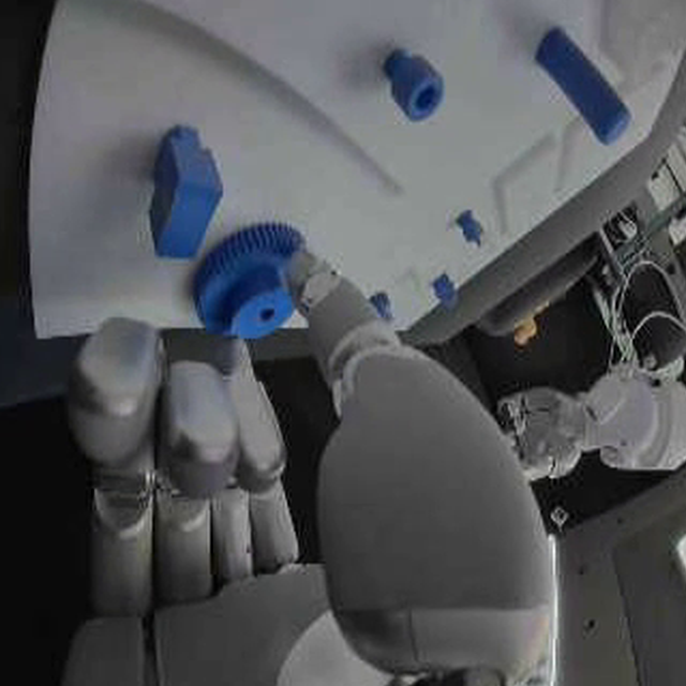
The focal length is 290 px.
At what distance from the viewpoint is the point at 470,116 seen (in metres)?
0.112

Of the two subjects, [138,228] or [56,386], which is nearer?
[138,228]

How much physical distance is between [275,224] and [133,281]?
0.208ft

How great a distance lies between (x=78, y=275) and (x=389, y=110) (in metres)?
0.119

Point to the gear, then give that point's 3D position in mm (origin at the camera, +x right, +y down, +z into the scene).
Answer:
[247, 281], at (-40, -22, 119)

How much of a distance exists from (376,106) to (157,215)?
0.071 m

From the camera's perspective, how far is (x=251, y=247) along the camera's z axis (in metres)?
0.113

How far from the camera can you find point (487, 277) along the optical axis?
41.5 cm

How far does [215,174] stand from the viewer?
0.065 meters

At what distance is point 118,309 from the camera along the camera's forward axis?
10.5 cm

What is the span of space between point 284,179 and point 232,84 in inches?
1.60

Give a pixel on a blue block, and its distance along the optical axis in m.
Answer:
(185, 189), 0.058 m

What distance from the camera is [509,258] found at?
39.2cm

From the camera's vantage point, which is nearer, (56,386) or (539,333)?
(56,386)

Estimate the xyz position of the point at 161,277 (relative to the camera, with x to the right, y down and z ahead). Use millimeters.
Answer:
(-76, -25, 108)

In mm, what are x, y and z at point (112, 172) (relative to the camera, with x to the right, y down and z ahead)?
(-63, -42, 61)

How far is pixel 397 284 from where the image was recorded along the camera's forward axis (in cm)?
25.0

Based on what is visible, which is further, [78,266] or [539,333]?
[539,333]

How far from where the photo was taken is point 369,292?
234mm
